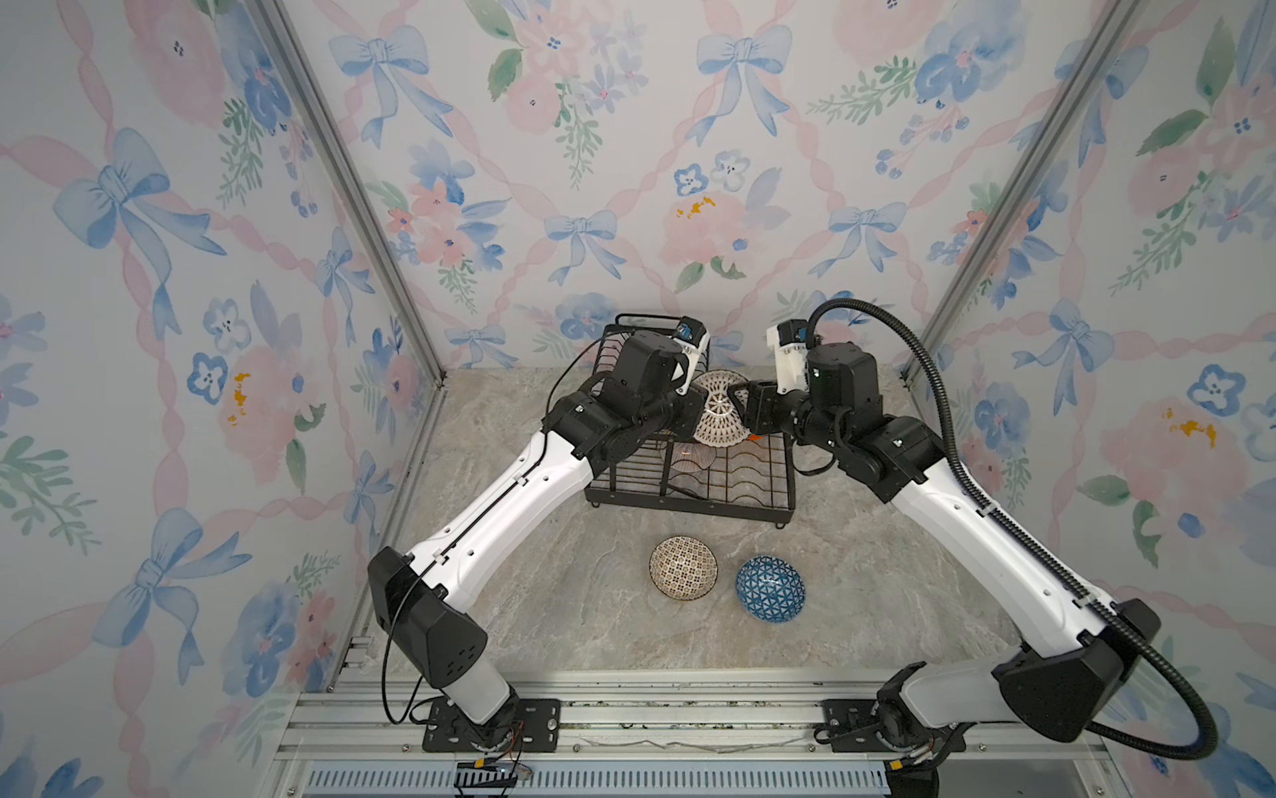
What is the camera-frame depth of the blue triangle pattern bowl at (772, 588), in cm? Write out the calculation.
Opposite edges: (749, 611), (794, 566)
True size ~ 11.0 cm
Size in pixels = sqrt((794 - 749)**2 + (611 - 566)**2) = 64 px
Focal length ~ 500 px
Distance from the camera = focal length * true size / size in pixels = 500 * 11.0 / 64 = 85.9 cm
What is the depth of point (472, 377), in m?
1.230
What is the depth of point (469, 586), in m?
0.436
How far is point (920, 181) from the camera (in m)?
0.914
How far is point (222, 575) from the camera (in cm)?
62.3
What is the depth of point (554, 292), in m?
1.090
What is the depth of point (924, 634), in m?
0.845
